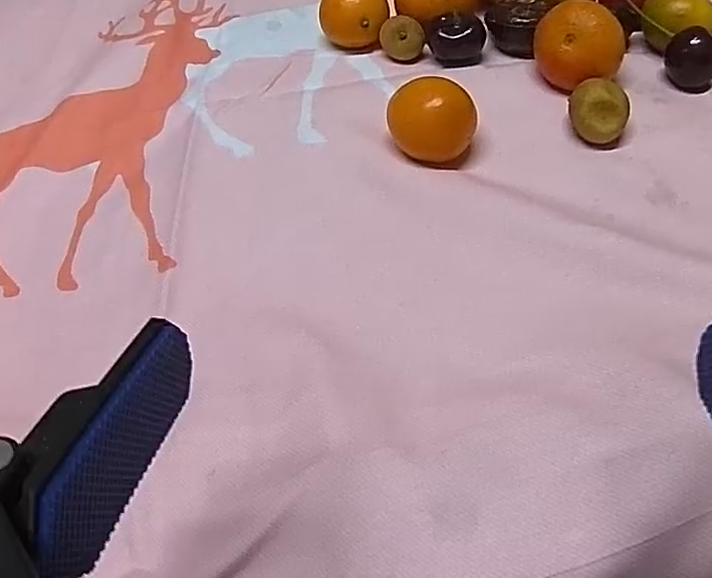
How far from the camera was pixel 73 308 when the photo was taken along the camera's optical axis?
0.795 feet

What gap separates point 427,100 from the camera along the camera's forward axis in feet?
0.77

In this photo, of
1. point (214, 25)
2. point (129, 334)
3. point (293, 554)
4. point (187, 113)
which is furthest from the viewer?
point (214, 25)

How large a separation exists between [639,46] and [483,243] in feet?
0.52

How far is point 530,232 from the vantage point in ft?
0.73

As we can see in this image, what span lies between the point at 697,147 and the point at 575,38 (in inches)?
2.89

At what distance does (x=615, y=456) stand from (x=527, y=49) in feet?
0.69

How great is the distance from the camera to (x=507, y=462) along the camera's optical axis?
0.541ft

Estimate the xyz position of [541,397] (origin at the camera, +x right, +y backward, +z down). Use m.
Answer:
(0.054, -0.177, 0.034)

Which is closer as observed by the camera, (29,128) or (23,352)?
(23,352)

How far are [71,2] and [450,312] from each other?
378 mm

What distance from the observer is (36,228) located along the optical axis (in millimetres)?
272

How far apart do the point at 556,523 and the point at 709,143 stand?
0.18 meters

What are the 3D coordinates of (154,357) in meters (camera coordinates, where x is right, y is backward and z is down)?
(-0.036, -0.105, 0.013)

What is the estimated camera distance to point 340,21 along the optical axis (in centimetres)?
29.5

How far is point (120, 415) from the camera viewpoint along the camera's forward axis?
0.304ft

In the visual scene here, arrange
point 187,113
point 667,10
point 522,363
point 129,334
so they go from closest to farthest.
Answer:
point 522,363 < point 129,334 < point 667,10 < point 187,113

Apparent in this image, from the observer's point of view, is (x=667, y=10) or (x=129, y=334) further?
(x=667, y=10)

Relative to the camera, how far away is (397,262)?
0.23 metres

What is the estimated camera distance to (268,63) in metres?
0.32

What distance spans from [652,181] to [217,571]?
0.21 meters

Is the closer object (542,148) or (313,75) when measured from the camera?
(542,148)

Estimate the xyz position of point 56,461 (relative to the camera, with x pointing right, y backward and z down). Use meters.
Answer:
(-0.043, -0.079, 0.026)
